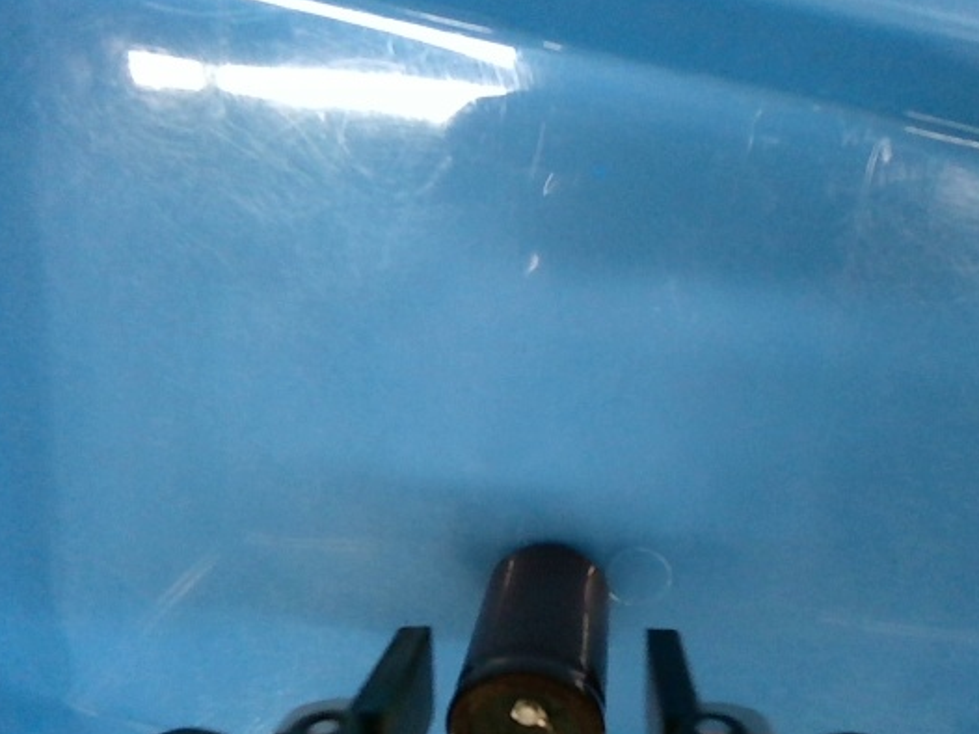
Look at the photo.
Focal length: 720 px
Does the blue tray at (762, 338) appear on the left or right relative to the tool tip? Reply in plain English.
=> Hmm, right.
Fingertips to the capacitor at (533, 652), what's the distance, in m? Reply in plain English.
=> About 0.037 meters straight-line.
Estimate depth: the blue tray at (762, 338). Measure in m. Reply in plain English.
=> I'd estimate 0.151 meters.
